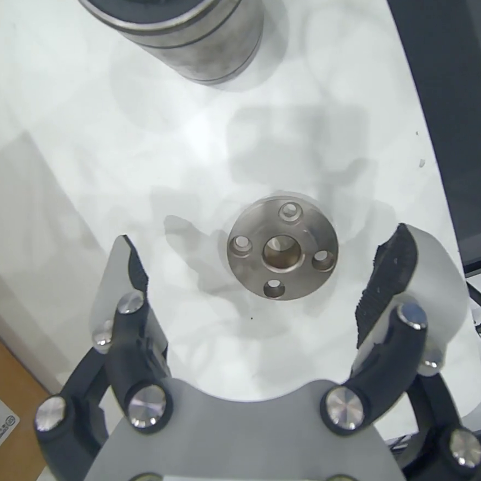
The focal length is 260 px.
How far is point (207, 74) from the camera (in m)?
0.109
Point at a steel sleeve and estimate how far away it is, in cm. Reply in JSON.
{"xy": [162, 5], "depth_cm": 5.9}
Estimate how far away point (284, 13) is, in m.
0.116
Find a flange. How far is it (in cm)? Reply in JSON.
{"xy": [282, 262], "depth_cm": 13.8}
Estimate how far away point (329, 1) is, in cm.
11.3
